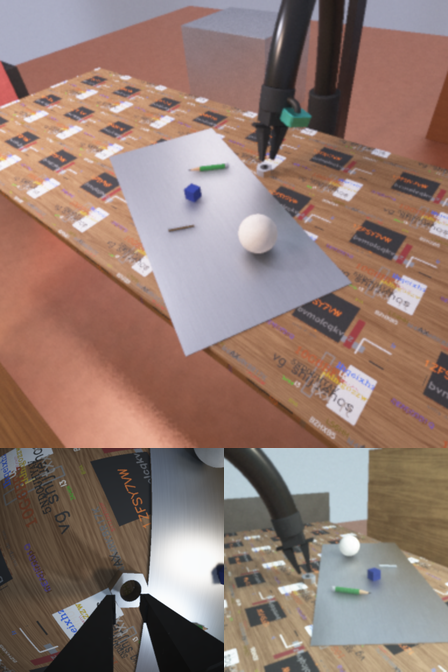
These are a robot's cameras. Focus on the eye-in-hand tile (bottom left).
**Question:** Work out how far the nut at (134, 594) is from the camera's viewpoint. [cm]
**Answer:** 12.9 centimeters

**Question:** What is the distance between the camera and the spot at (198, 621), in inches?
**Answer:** 6.6 inches

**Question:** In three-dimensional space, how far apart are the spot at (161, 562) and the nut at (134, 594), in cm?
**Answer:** 4.4 centimeters

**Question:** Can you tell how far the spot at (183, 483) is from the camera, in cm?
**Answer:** 13.6 centimeters

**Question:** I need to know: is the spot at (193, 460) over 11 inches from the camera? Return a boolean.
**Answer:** false

